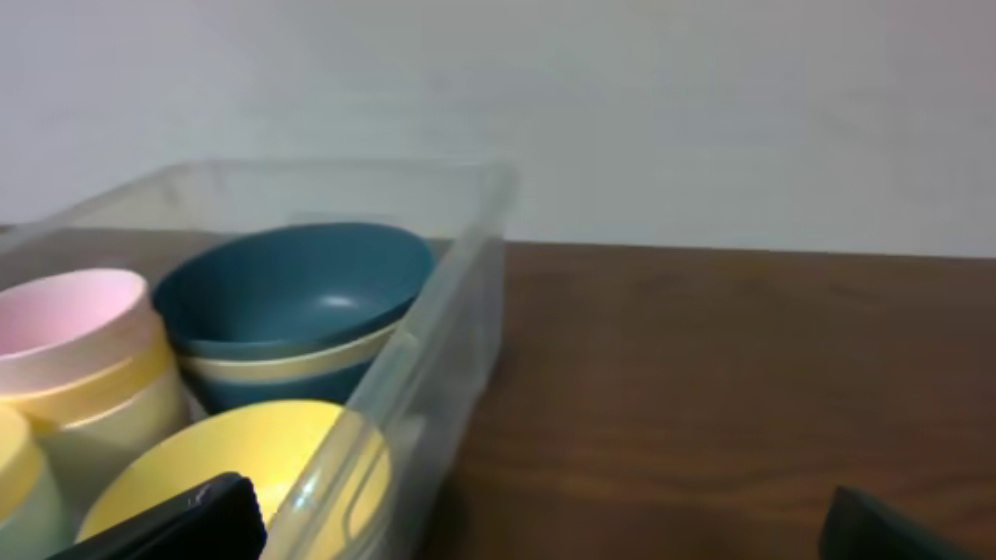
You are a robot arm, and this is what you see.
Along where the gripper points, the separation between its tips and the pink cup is 155 millimeters.
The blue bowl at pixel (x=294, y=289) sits 349 millimeters from the gripper's fingertips.
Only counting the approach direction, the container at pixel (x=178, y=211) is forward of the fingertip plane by 340 millimeters.
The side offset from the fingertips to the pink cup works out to 213 millimeters left.
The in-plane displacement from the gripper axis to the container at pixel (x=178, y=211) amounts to 258 millimeters left and 36 millimeters down.
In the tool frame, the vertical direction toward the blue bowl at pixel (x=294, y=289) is down.
